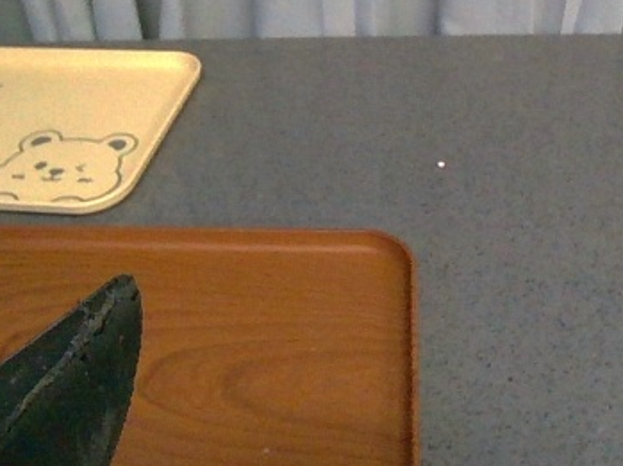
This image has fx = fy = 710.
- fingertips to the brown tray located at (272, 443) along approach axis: 146 mm
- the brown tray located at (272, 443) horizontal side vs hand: left
